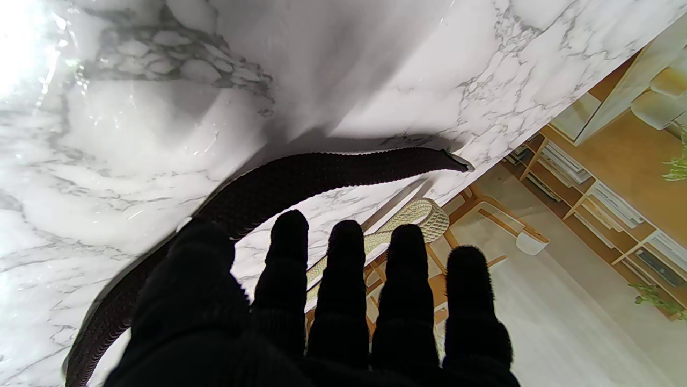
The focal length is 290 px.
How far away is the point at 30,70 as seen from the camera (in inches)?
3.34

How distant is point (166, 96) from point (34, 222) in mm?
83

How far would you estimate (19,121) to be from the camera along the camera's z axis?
93 mm

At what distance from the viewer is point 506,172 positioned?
652 mm

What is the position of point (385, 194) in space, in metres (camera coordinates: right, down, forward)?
(0.052, -0.011, 0.313)

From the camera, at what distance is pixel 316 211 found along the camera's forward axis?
10.21 inches

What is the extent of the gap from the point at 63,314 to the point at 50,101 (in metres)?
0.164

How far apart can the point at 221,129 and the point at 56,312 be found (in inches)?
6.53

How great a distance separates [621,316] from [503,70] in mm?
547

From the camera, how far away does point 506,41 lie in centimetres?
20.0

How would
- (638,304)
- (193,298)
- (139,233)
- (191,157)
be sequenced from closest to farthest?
(193,298) < (191,157) < (139,233) < (638,304)

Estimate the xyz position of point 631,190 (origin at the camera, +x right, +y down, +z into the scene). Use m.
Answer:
(0.573, -0.029, 0.562)

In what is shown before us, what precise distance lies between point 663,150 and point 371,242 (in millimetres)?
647

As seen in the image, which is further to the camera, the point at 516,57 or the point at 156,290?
the point at 516,57

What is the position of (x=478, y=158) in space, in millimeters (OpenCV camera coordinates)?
(182, -61, 378)

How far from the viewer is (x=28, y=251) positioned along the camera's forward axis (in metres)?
0.135

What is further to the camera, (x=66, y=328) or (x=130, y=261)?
(x=66, y=328)

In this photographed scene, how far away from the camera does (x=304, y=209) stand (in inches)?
9.66

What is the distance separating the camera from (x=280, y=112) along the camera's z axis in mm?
148

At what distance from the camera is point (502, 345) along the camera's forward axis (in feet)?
0.320

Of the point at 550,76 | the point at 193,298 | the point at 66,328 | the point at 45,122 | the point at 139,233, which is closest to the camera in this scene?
the point at 193,298

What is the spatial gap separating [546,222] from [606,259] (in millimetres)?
114

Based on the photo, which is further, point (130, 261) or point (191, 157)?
point (130, 261)
